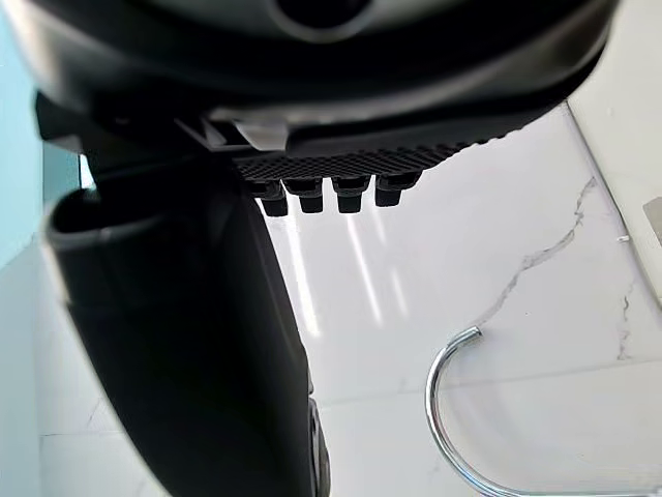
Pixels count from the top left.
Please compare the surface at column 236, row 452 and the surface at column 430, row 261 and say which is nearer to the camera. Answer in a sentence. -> Between the surface at column 236, row 452 and the surface at column 430, row 261, the one that comes first in depth is the surface at column 236, row 452.
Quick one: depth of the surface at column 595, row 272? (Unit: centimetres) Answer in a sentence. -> The camera's distance to the surface at column 595, row 272 comes out to 41.2 centimeters.
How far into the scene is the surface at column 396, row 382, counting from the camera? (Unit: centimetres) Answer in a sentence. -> In this image, the depth of the surface at column 396, row 382 is roughly 53.1 centimeters.
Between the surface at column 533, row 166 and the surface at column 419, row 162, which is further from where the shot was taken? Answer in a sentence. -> Out of the surface at column 419, row 162 and the surface at column 533, row 166, the one further from the camera is the surface at column 533, row 166.
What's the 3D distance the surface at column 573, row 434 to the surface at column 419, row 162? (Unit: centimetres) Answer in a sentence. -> The direct distance between the surface at column 573, row 434 and the surface at column 419, row 162 works out to 51.6 centimeters.
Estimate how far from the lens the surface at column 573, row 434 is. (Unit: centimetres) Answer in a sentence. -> Measured from the camera, the surface at column 573, row 434 is 40.9 centimeters away.
